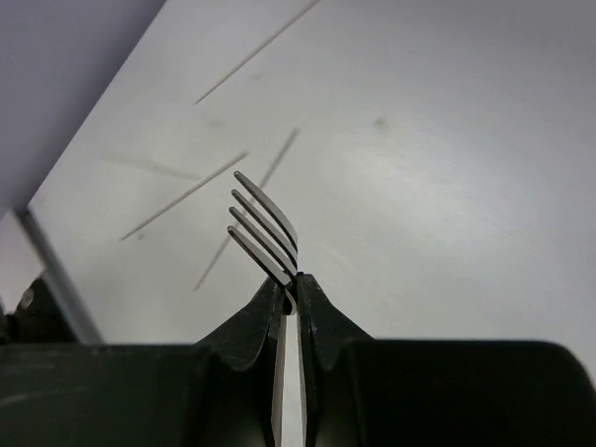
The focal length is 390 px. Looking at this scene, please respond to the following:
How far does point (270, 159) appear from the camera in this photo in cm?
47.4

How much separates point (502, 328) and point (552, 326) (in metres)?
0.04

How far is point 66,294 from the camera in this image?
0.57 metres

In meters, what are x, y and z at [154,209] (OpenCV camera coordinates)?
(-0.204, -0.020, 0.545)

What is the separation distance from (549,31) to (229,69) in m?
0.38

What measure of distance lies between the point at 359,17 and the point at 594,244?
349 millimetres

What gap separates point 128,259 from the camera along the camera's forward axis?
0.54 m

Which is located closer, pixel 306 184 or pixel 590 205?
pixel 590 205

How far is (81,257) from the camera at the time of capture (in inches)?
23.31

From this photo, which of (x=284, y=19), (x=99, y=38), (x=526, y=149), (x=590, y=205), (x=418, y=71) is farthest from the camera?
(x=99, y=38)

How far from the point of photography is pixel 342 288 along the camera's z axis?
39.5 cm

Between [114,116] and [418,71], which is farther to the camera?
[114,116]

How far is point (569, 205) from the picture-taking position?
0.33 metres

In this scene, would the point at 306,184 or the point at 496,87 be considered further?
the point at 306,184

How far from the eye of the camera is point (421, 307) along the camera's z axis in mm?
357

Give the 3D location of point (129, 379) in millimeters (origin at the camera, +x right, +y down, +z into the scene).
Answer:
(-14, 13, 32)

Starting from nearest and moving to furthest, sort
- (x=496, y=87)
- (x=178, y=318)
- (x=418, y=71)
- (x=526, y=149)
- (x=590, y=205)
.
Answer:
(x=590, y=205) < (x=526, y=149) < (x=496, y=87) < (x=418, y=71) < (x=178, y=318)

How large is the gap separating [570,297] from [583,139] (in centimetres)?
13.6

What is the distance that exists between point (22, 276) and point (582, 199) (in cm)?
77.2

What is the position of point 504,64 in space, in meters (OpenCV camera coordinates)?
(0.201, -0.154, 0.377)

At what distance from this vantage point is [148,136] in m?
0.59

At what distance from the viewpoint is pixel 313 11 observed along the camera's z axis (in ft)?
1.65

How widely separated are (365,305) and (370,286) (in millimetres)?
20
